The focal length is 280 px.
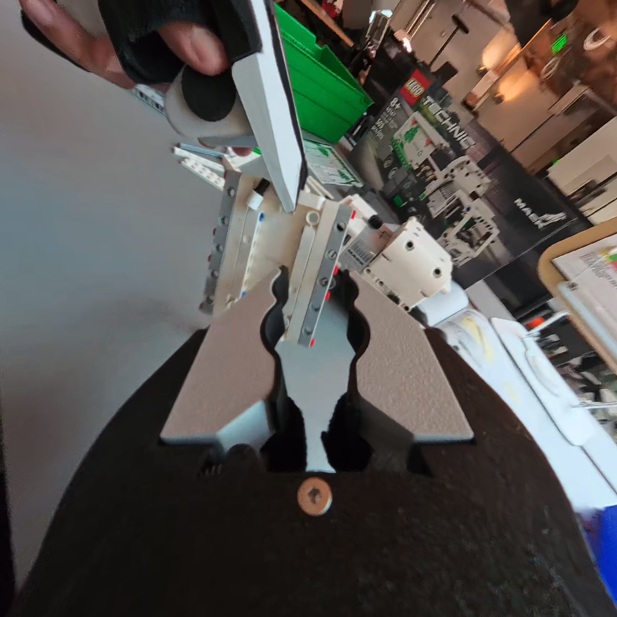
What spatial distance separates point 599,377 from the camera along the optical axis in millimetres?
2897

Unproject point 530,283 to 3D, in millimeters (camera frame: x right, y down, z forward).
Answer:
(963, -112, 1181)

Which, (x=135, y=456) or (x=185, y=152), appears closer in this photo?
(x=135, y=456)

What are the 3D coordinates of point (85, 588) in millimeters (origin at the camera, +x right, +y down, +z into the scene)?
(-32, 39, 42)

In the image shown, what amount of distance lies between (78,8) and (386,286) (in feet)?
0.79

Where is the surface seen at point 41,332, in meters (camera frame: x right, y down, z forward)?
(-0.131, 0.011, 0.145)

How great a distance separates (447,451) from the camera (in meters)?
0.06

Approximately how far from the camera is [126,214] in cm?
20.8

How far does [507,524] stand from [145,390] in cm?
8.3

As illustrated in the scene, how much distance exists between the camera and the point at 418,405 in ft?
0.23

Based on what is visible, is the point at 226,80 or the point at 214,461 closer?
the point at 214,461

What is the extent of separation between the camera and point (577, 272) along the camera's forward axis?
410 mm

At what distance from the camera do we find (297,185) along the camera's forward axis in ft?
0.48

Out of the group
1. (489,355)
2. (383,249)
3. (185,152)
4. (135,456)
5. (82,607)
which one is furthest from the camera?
(489,355)

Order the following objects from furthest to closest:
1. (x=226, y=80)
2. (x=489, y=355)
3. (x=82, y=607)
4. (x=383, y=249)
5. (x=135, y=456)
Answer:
(x=489, y=355)
(x=383, y=249)
(x=226, y=80)
(x=135, y=456)
(x=82, y=607)

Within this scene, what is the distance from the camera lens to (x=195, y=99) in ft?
0.42

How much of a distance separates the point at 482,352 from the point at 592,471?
25.0cm

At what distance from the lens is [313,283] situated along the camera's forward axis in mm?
159

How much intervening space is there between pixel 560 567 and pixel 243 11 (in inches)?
6.88

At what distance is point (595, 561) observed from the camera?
29.3 cm

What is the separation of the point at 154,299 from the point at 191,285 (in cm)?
2.7

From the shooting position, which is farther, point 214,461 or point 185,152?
point 185,152

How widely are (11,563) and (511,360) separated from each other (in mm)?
579
